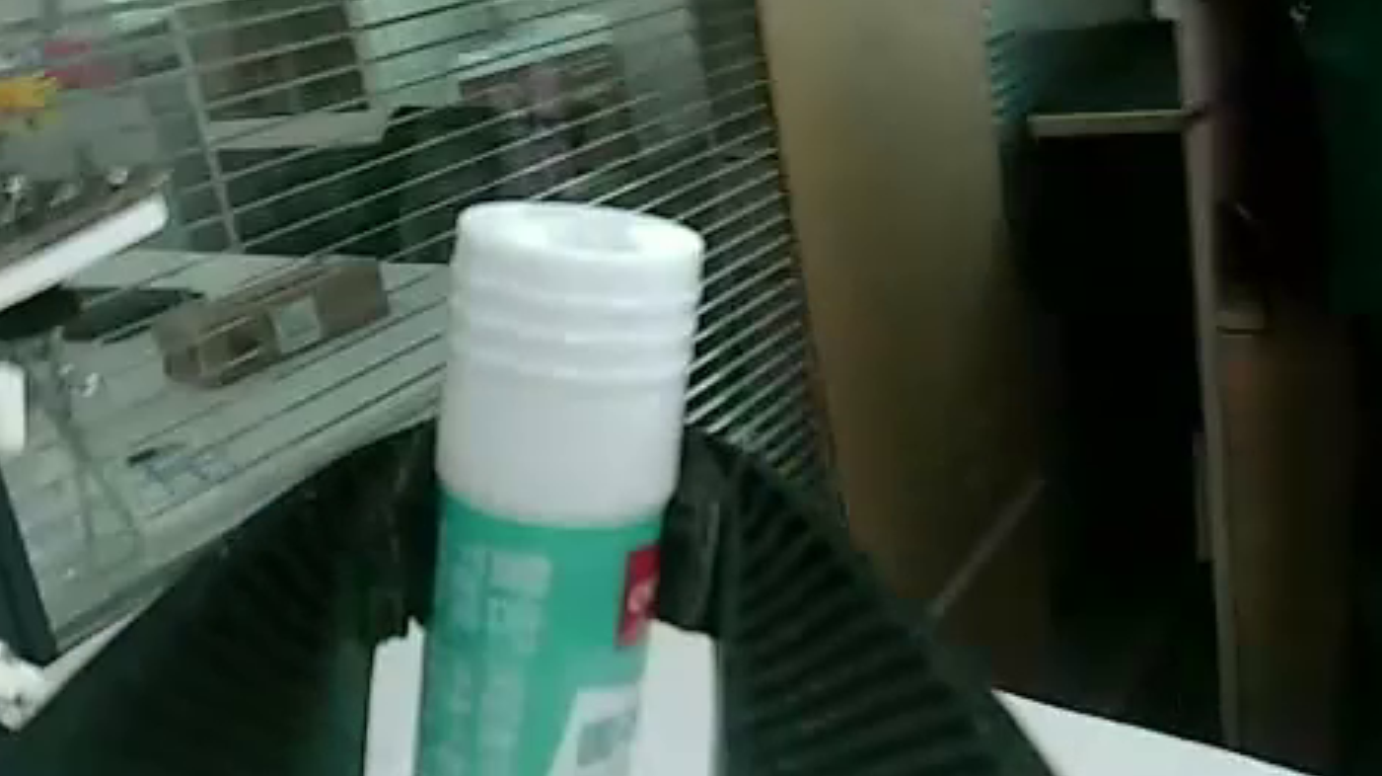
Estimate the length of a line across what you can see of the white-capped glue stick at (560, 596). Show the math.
True size ~ 2.0 cm
Opposite edges: (432, 585), (653, 604)
Size in pixels = sqrt((653 - 432)**2 + (604 - 585)**2) = 222 px
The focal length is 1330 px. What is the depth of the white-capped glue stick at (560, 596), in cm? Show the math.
Distance = focal length * true size / size in pixels = 1330 * 2.0 / 222 = 12.0 cm
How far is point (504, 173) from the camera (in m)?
1.041
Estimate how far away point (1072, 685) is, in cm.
154.5
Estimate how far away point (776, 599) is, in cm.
10.4
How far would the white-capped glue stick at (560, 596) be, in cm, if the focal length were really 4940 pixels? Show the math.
Distance = focal length * true size / size in pixels = 4940 * 2.0 / 222 = 44.5 cm
